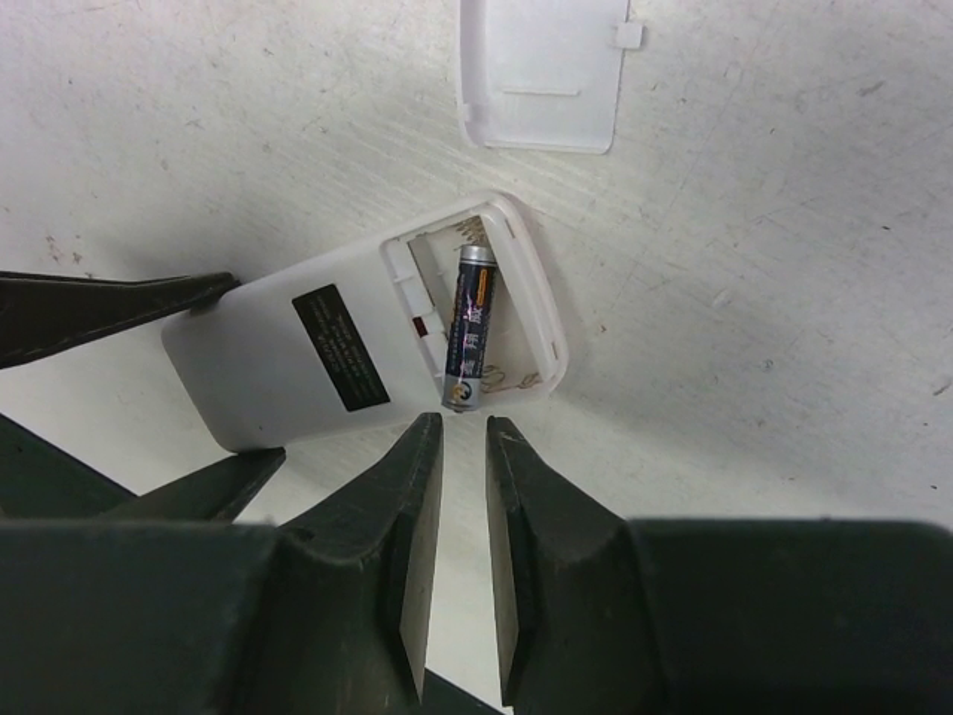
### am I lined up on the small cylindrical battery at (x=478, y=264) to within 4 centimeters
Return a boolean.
True

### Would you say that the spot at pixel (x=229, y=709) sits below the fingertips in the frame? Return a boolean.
True

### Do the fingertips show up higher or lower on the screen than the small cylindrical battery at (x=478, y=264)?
Lower

